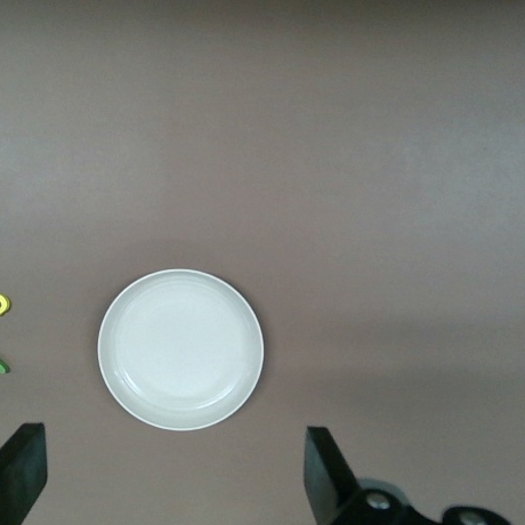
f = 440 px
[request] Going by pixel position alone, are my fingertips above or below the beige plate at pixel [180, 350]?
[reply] below
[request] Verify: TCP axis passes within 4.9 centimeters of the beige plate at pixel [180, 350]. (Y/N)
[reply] N
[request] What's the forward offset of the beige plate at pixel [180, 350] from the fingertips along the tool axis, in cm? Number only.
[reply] 37.7
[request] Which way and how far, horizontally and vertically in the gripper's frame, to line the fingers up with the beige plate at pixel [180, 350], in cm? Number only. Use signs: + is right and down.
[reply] -2.0, 7.7
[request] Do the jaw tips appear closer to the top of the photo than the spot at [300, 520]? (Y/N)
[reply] Y
